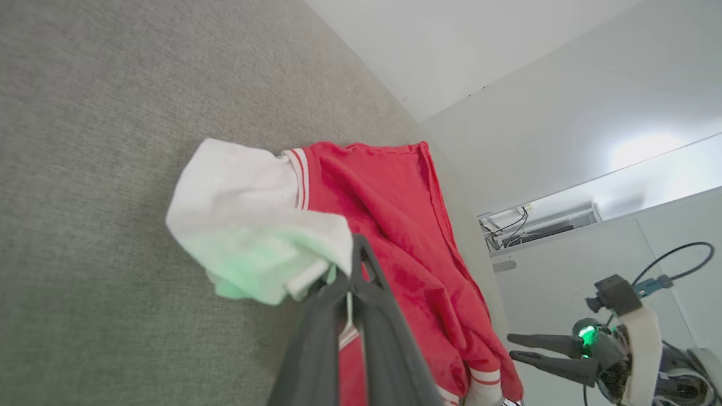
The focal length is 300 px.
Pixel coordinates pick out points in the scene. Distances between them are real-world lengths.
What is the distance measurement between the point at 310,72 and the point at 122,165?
0.592ft

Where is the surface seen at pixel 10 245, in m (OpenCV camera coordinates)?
(-0.122, 0.015, 0.096)

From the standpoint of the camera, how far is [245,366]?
0.503 feet

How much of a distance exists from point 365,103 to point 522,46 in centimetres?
52.6

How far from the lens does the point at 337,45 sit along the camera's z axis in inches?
13.20

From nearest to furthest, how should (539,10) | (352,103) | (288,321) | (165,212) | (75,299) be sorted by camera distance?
(75,299) < (165,212) < (288,321) < (352,103) < (539,10)

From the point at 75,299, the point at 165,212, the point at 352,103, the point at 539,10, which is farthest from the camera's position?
the point at 539,10

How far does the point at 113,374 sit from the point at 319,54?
28.3cm

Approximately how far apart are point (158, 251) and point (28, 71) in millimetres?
89

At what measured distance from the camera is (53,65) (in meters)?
0.117

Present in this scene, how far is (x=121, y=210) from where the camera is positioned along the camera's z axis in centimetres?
12.4

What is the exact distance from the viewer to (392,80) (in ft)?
2.265

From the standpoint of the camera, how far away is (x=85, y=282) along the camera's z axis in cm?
11.1

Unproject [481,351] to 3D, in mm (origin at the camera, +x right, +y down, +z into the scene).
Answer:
(120, 149, 311)

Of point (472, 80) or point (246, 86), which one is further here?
point (472, 80)

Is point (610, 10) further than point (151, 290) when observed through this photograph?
Yes

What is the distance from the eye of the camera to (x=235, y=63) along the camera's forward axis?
0.650 ft

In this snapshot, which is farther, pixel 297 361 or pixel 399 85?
pixel 399 85

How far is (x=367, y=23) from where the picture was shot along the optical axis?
547 millimetres

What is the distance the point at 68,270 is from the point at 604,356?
454 millimetres

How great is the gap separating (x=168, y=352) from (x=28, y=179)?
0.087m

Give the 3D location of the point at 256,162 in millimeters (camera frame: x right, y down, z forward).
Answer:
(-58, -22, 168)

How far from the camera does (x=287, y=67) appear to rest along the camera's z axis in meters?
0.243
